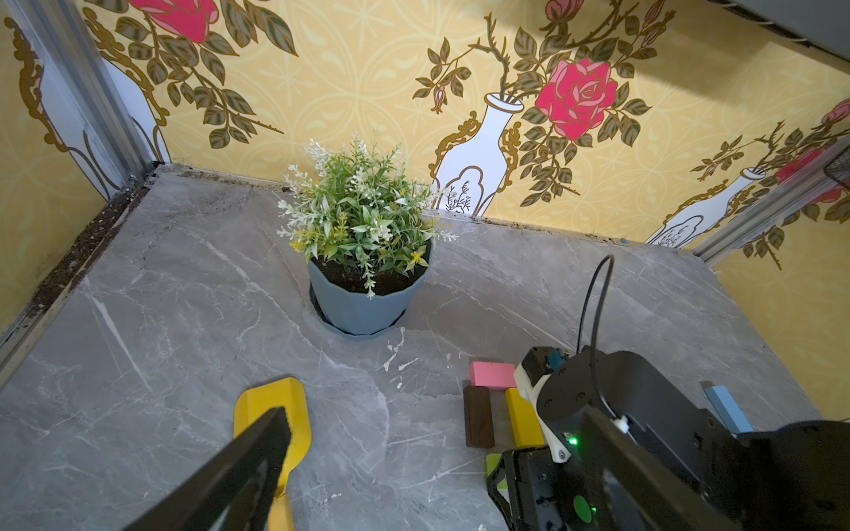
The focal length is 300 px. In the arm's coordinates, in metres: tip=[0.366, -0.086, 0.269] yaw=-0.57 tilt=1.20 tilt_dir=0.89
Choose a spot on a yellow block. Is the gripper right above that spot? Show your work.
Yellow block: pixel (523, 419)
Where the gripper would land: (355, 497)
Offset right in the image ≈ 0.188 m
Offset up in the image ≈ 0.070 m
Image right, in the arm's axes = (cos(yaw), sin(yaw)) = (cos(-0.57), sin(-0.57)) = (0.842, -0.540)
Image up, in the arm's axes = (-sin(yaw), cos(yaw)) = (0.540, 0.842)
Move = offset right × image right + offset up × image up = 0.188 × (0.842, -0.540) + 0.070 × (0.540, 0.842) = (0.196, -0.043) m
Target = tip + move = (0.366, -0.086) + (0.196, -0.043) = (0.562, -0.129) m
Distance to move = √(0.196² + (-0.043)²) = 0.201 m
Lined up (within 0.02 m)? 0.201 ≥ 0.02, so no
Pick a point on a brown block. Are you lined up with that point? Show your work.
Brown block: pixel (476, 395)
Where the gripper would land: (355, 497)
Offset right in the image ≈ 0.130 m
Offset up in the image ≈ 0.093 m
Image right, in the arm's axes = (cos(yaw), sin(yaw)) = (cos(-0.57), sin(-0.57)) = (0.842, -0.540)
Image up, in the arm's axes = (-sin(yaw), cos(yaw)) = (0.540, 0.842)
Move = offset right × image right + offset up × image up = 0.130 × (0.842, -0.540) + 0.093 × (0.540, 0.842) = (0.160, 0.008) m
Target = tip + move = (0.366, -0.086) + (0.160, 0.008) = (0.526, -0.078) m
Distance to move = √(0.160² + 0.008²) = 0.160 m
Lined up (within 0.02 m)? 0.160 ≥ 0.02, so no
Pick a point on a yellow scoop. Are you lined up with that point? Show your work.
Yellow scoop: pixel (279, 393)
Where the gripper would land: (355, 497)
Offset right in the image ≈ -0.090 m
Offset up in the image ≈ 0.078 m
Image right, in the arm's axes = (cos(yaw), sin(yaw)) = (cos(-0.57), sin(-0.57)) = (0.842, -0.540)
Image up, in the arm's axes = (-sin(yaw), cos(yaw)) = (0.540, 0.842)
Move = offset right × image right + offset up × image up = -0.090 × (0.842, -0.540) + 0.078 × (0.540, 0.842) = (-0.034, 0.114) m
Target = tip + move = (0.366, -0.086) + (-0.034, 0.114) = (0.332, 0.028) m
Distance to move = √((-0.034)² + 0.114²) = 0.119 m
Lined up (within 0.02 m)? 0.119 ≥ 0.02, so no
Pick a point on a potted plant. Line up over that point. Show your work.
Potted plant: pixel (361, 235)
Where the gripper would land: (355, 497)
Offset right in the image ≈ -0.033 m (measured parallel to the ground, though from here the point appears right of the landing spot)
Offset up in the image ≈ 0.161 m
Image right, in the arm's axes = (cos(yaw), sin(yaw)) = (cos(-0.57), sin(-0.57)) = (0.842, -0.540)
Image up, in the arm's axes = (-sin(yaw), cos(yaw)) = (0.540, 0.842)
Move = offset right × image right + offset up × image up = -0.033 × (0.842, -0.540) + 0.161 × (0.540, 0.842) = (0.059, 0.153) m
Target = tip + move = (0.366, -0.086) + (0.059, 0.153) = (0.425, 0.067) m
Distance to move = √(0.059² + 0.153²) = 0.164 m
Lined up before moving (within 0.02 m)? 0.164 ≥ 0.02, so no
